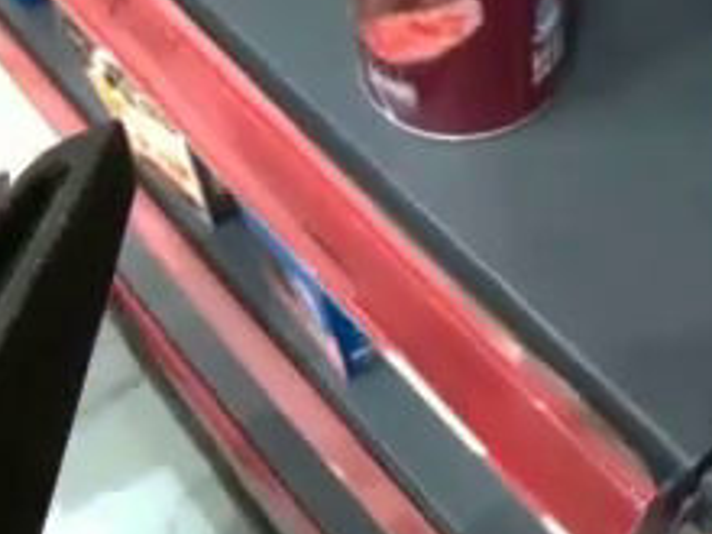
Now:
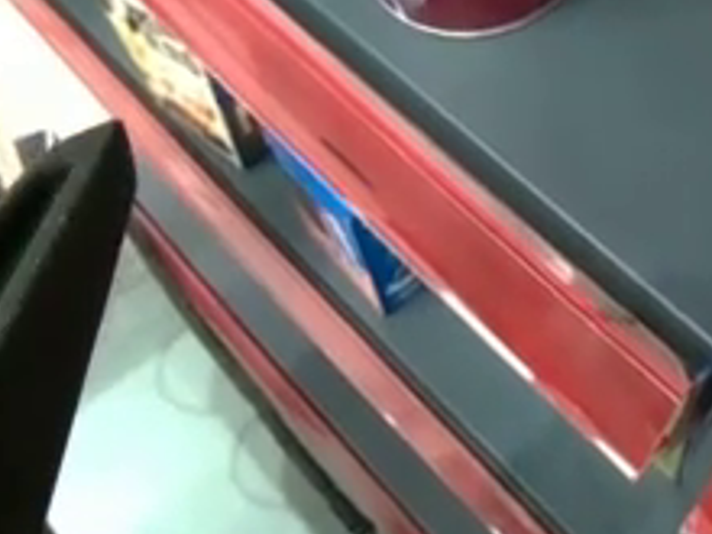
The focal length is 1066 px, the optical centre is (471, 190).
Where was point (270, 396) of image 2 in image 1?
[225, 450]
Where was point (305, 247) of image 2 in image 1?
[272, 309]
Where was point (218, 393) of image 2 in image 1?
[171, 445]
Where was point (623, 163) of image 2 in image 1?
[597, 272]
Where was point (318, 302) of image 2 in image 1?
[280, 361]
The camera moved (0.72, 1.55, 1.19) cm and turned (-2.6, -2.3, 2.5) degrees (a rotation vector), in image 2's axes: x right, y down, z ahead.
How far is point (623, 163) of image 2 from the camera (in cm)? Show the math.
Match in image 1: (597, 272)
Lens distortion: small
With the camera's turn undone = (597, 272) rotated by (2.6, 2.3, -2.5) degrees = (643, 217)
Parallax in y = 217 - 163 = 54 px
Pixels from centre = 217 - 190 = 27 px
Depth = (focal length · move down - pixels from centre · move ahead) / parallax = (1066 · 1.55 - 27 · 1.19) / 54 = (1652.3 - 32.13) / 54 = 1620.17 / 54 = 30.0 cm
